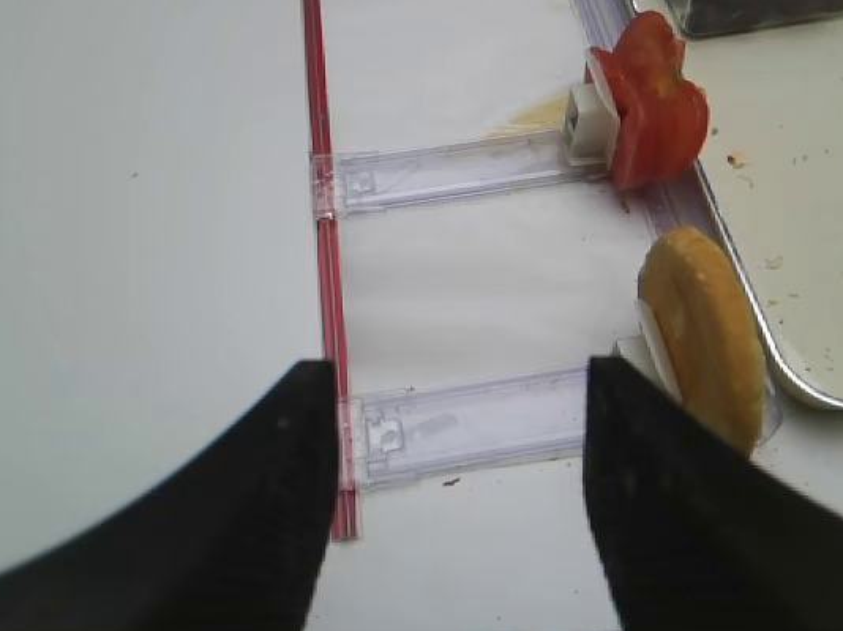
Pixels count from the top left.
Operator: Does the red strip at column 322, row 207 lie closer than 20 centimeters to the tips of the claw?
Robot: No
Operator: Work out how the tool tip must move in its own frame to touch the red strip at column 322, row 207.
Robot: Left by 6.7 centimeters, down by 6.2 centimeters and forward by 27.5 centimeters
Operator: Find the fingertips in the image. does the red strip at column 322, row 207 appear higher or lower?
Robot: Higher
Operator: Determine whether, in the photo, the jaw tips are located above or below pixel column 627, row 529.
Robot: Above
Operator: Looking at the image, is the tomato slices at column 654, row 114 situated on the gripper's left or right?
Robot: right
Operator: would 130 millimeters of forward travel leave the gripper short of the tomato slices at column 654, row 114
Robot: Yes
